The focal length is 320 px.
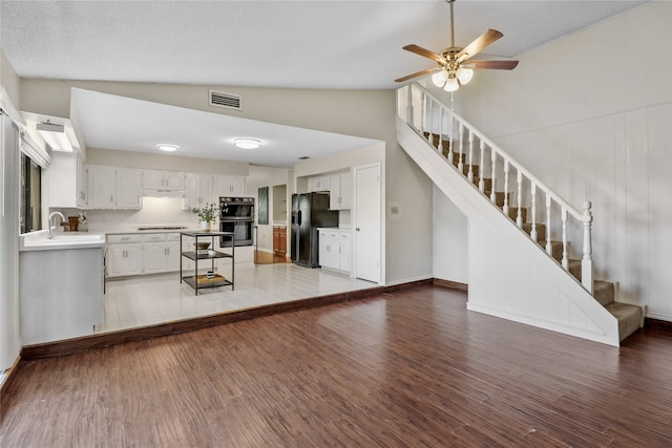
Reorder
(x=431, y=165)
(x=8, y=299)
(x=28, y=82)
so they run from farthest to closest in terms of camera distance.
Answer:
1. (x=431, y=165)
2. (x=28, y=82)
3. (x=8, y=299)

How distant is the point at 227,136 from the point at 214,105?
1193 mm

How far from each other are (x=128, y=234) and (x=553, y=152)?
7.19m

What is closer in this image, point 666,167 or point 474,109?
point 666,167

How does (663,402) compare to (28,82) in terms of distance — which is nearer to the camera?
(663,402)

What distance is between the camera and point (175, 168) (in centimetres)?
679

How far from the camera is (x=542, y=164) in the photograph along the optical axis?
4562mm

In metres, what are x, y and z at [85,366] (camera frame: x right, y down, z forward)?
(-2.14, 1.22, 2.73)

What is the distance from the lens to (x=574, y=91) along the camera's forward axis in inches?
166

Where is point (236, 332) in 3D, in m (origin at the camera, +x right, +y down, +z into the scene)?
(-1.11, 1.21, 3.57)

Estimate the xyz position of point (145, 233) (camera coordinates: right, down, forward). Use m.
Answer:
(-3.68, 0.18, 6.17)

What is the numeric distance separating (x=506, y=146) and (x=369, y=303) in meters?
3.23

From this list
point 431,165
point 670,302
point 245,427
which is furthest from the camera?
point 431,165

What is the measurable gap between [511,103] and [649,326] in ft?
11.1

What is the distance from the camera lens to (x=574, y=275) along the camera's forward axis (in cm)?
365

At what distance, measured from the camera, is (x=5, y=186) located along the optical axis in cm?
243

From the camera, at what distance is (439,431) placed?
188 cm

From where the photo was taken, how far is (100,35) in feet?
7.92

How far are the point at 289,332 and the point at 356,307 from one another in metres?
1.26

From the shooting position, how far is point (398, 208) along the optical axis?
5.56 meters

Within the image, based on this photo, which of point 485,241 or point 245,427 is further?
point 485,241

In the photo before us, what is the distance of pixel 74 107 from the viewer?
3543 mm

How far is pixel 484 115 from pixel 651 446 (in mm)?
4662
